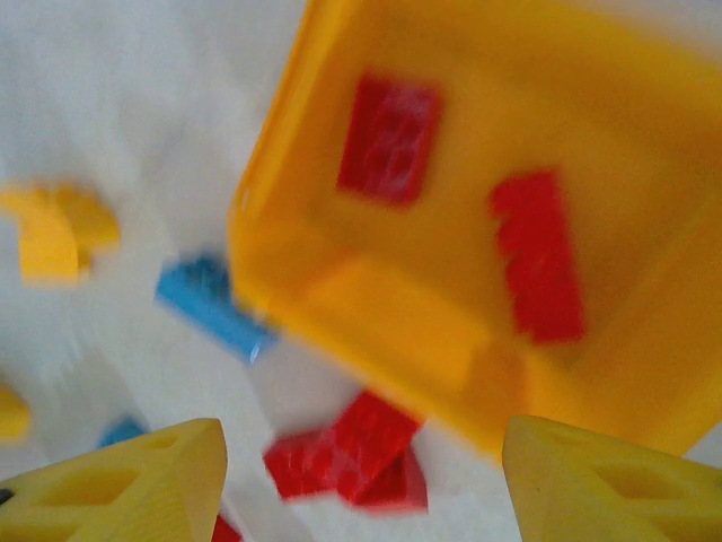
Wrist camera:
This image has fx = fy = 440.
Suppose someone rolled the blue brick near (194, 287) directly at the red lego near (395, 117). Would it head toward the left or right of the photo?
right

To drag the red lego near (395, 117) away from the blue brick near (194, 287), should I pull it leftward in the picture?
no

